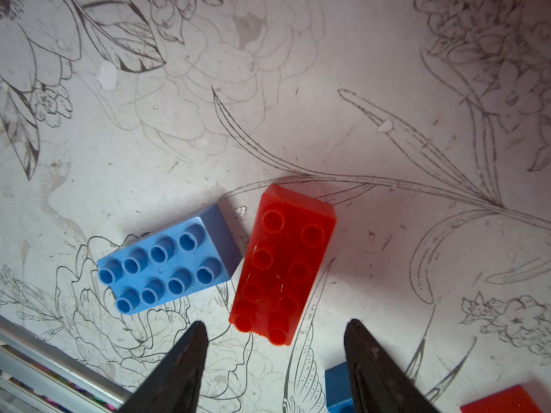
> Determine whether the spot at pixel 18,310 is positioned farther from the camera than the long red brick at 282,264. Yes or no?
yes
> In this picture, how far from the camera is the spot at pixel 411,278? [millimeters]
113 millimeters
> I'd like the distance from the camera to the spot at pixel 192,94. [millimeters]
106 millimeters
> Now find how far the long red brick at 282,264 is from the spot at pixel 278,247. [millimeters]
8 millimeters
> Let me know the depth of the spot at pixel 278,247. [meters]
0.098 meters
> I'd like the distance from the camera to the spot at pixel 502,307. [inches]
4.3 inches
